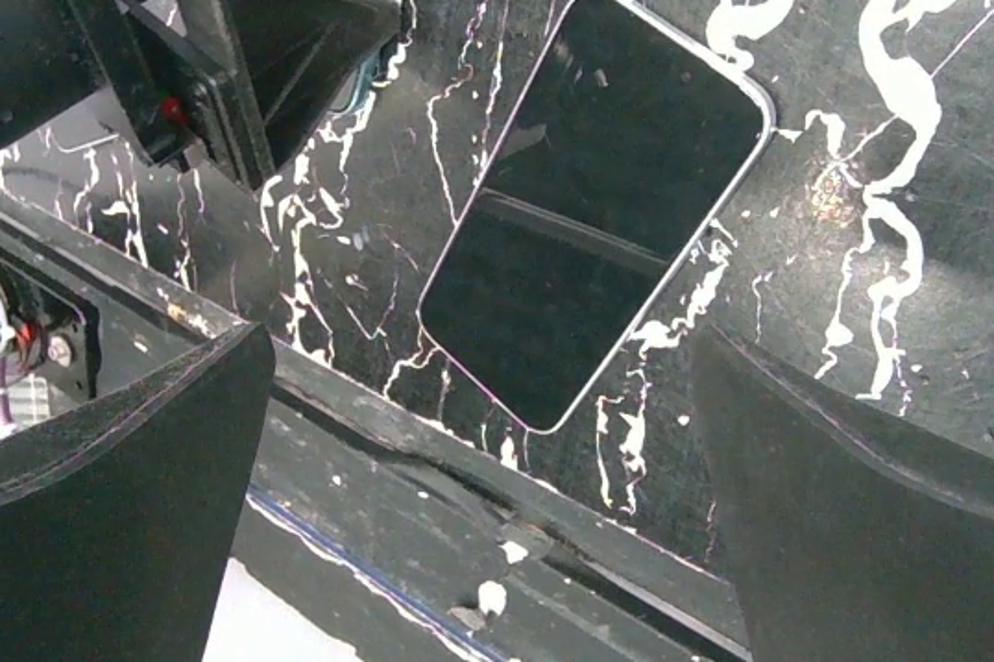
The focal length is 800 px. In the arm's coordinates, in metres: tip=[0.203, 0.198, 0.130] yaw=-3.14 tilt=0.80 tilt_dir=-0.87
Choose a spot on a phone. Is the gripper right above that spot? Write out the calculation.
Phone: pixel (632, 145)
Spot straight below the gripper: (690, 220)
Gap right in the picture ~ -0.019 m
Gap up in the picture ~ 0.020 m
Picture right, in the arm's axes = (cos(yaw), sin(yaw)) = (cos(-3.14), sin(-3.14)) = (-1.000, -0.002)
Picture up, in the arm's axes = (-sin(yaw), cos(yaw)) = (0.002, -1.000)
Move = gap right * picture right + gap up * picture up = -0.019 * (-1.000, -0.002) + 0.020 * (0.002, -1.000) = (0.019, -0.020) m
Goal = tip + move = (0.203, 0.198) + (0.019, -0.020) = (0.222, 0.178) m
Distance to move = sqrt(0.019**2 + (-0.020)**2) = 0.028 m
Lined up (within 0.02 m)? 0.028 >= 0.02, so no
